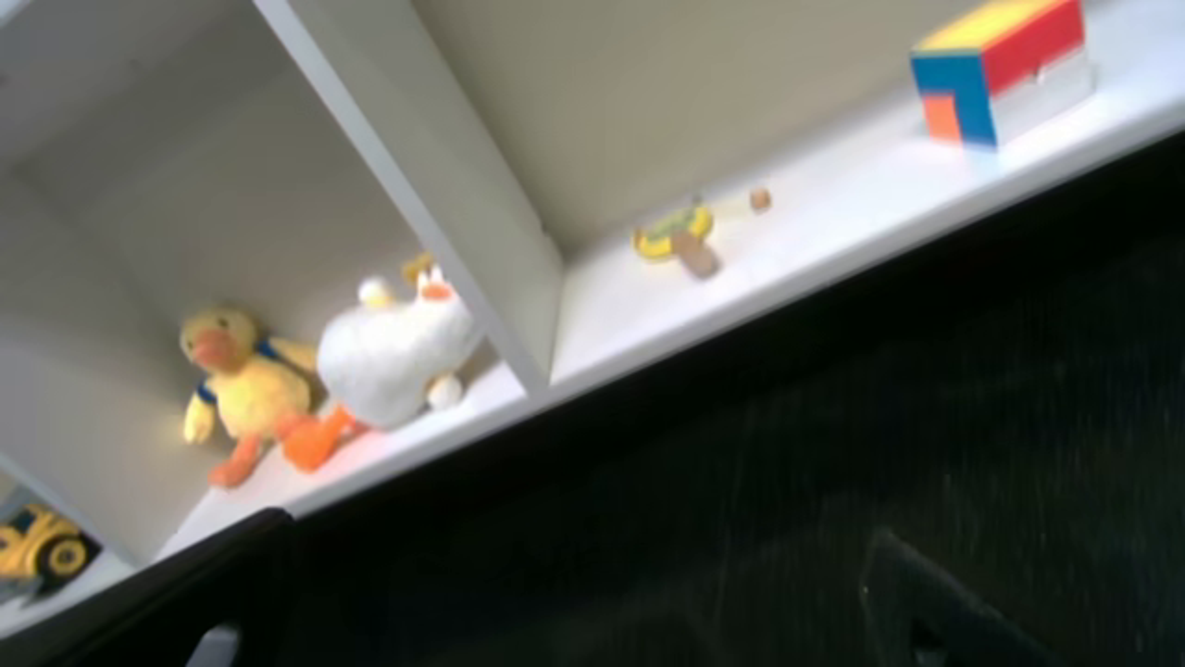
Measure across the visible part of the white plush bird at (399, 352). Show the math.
Real size ≈ 8.9 cm
Opposite edges: (360, 287), (433, 408)
Size in the image = sqrt((433 - 360)^2 + (408 - 287)^2) = 141 px
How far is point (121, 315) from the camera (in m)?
0.449
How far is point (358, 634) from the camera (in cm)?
38.3
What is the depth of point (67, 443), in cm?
38.8
